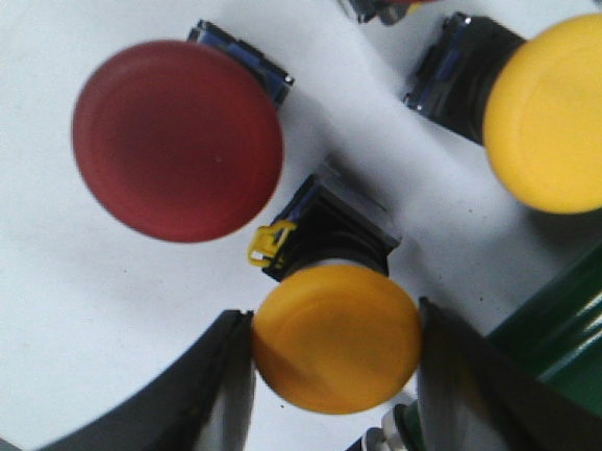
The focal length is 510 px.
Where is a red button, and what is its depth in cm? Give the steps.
Pixel: (177, 135)
Endpoints: (73, 141), (281, 141)
Apparent size = 281 − 73 = 208 px
Real size ≈ 3.7 cm
Depth = focal length × real size ÷ apparent size = 510 × 3.7 ÷ 208 = 9.1 cm
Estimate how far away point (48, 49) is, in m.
0.155
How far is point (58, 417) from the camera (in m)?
0.204
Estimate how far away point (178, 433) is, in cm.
7.0
